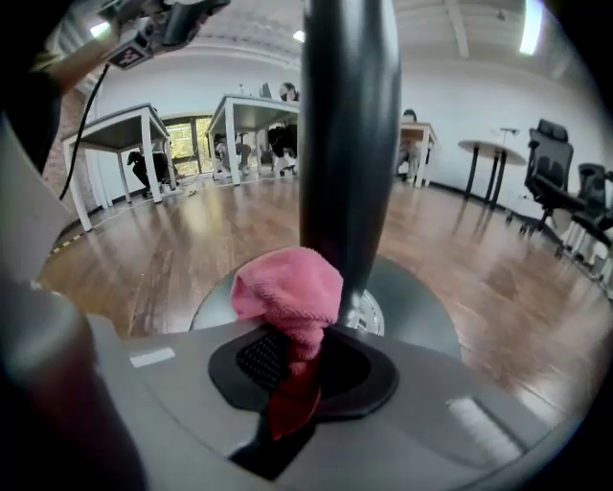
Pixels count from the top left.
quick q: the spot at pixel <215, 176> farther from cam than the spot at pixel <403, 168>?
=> nope
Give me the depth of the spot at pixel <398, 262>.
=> Estimated at 0.24 m.
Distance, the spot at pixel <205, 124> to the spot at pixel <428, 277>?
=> ~3.91 m
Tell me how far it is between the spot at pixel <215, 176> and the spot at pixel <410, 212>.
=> That's roughly 2.32 m.
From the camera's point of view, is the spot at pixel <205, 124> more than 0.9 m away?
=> yep
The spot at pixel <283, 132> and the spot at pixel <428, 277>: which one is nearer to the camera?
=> The spot at pixel <428, 277> is in front.
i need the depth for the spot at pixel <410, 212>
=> 0.51 m from the camera.
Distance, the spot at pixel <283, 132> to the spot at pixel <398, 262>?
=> roughly 1.79 m
